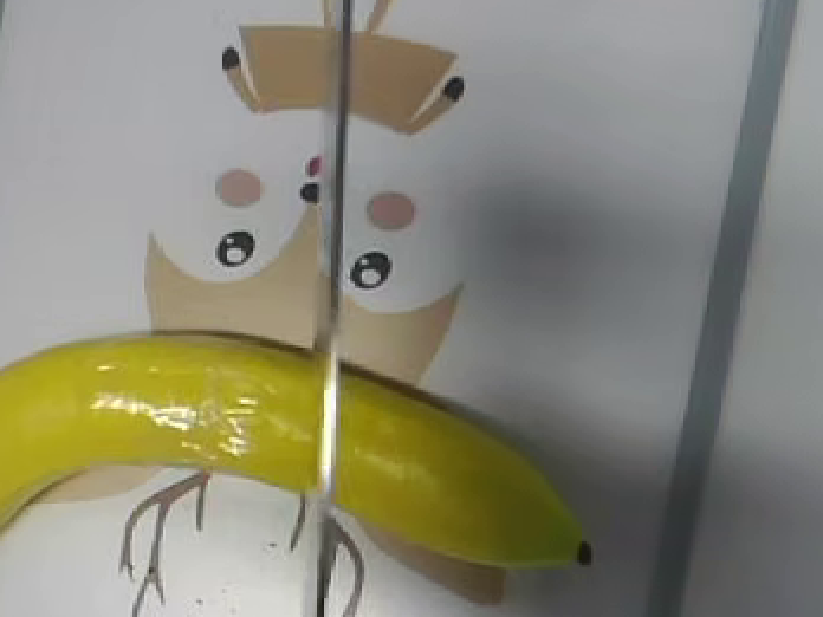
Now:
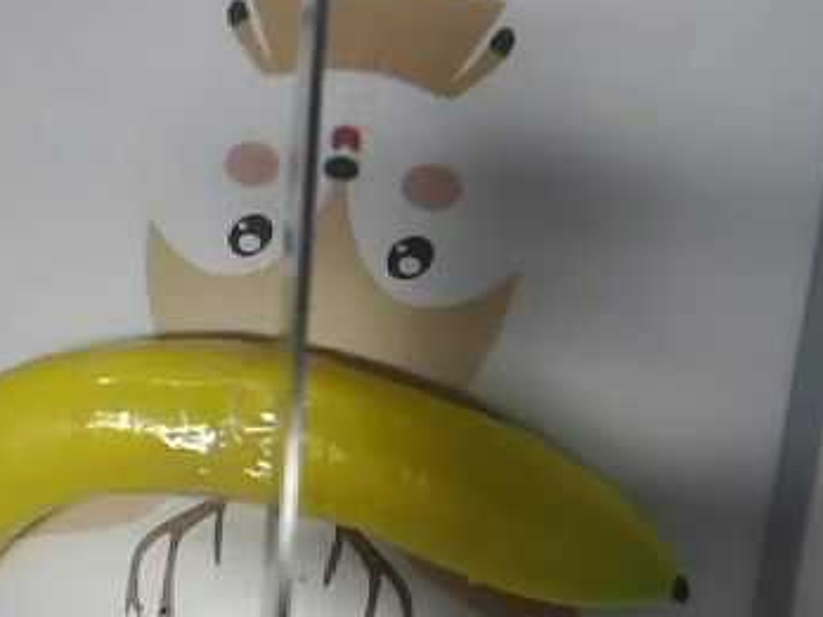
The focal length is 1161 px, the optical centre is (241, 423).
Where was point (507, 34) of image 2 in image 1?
[457, 82]
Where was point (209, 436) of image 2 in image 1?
[190, 415]
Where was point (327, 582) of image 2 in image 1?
[293, 547]
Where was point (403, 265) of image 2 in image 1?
[364, 277]
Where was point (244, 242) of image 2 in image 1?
[231, 254]
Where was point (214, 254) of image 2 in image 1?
[203, 264]
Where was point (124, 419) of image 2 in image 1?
[120, 401]
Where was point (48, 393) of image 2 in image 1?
[58, 378]
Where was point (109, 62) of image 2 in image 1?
[118, 97]
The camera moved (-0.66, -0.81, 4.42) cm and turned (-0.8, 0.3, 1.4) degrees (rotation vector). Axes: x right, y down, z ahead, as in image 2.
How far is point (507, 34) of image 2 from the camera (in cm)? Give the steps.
In image 1: (457, 82)
Lens distortion: small
With the camera's turn undone = (457, 82) rotated by (0.8, -0.3, -1.4) degrees = (443, 60)
Parallax in x = 443 - 507 = -64 px
Pixels from centre = 443 - 241 = 202 px
Depth = (focal length * move right - pixels from centre * move ahead) / parallax = (1161 * (-0.66) - 202 * 4.42) / (-64) = (-766.26 - 892.84) / (-64) = -1659.1 / (-64) = 25.9 cm
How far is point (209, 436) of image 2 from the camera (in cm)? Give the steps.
In image 1: (190, 415)
Lens distortion: small
With the camera's turn undone = (190, 415) rotated by (0.8, -0.3, -1.4) degrees = (184, 400)
Parallax in y = 400 - 436 = -36 px
Pixels from centre = 400 - 423 = -23 px
Depth = (focal length * move down - pixels from centre * move ahead) / parallax = (1161 * (-0.81) - (-23) * 4.42) / (-36) = (-940.41 - (-101.66)) / (-36) = -838.75 / (-36) = 23.3 cm
